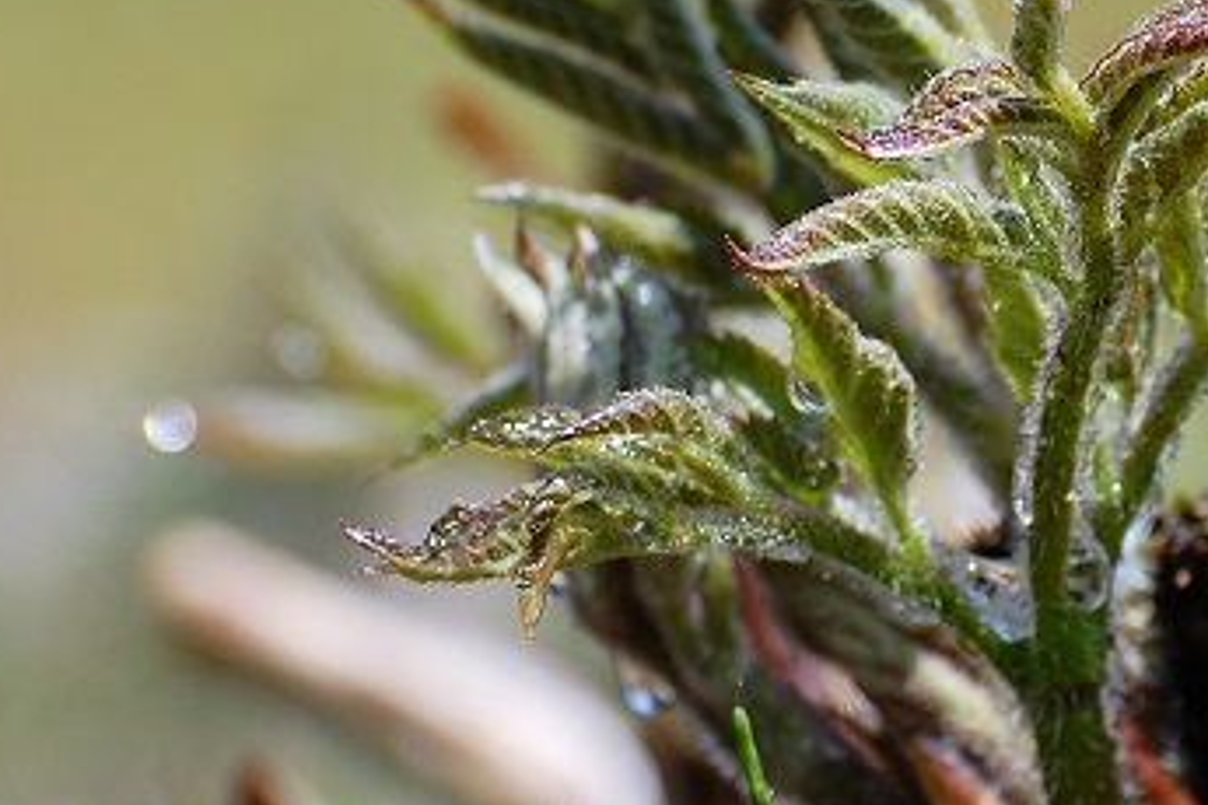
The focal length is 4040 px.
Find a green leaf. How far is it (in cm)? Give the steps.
Position in the image: (607, 498)
Edges: (348, 537), (772, 467)
Size in the image = √((772 - 348)² + (537 - 467)²) = 430 px
Actual size ≈ 2.3 cm
Distance from the camera = focal length × actual size / size in the image = 4040 × 2.3 / 430 = 21.6 cm
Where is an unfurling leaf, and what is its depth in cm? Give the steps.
Position in the image: (894, 232)
Edges: (730, 250), (1034, 243)
Size in the image = √((1034 - 730)² + (250 - 243)²) = 304 px
Actual size ≈ 1.6 cm
Distance from the camera = focal length × actual size / size in the image = 4040 × 1.6 / 304 = 21.3 cm
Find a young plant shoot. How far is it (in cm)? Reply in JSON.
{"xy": [870, 323], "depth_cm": 24.2}
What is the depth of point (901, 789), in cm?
24.3
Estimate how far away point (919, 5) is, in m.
0.234
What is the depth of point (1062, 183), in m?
0.216
